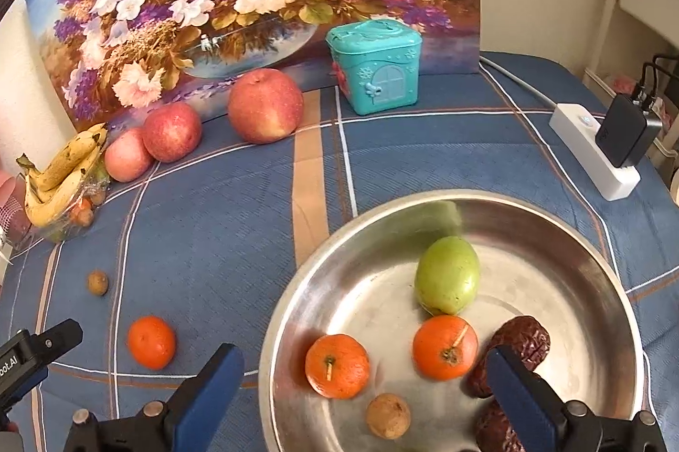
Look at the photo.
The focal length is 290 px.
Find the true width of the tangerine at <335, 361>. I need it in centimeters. ~3.5 cm.
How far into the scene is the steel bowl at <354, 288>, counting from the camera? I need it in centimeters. ~18.3 cm.
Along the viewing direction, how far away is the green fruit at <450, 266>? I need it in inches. ~6.1 in.
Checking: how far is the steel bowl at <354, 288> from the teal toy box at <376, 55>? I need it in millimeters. ~199 mm.
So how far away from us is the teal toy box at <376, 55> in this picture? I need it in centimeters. ~20.8 cm.
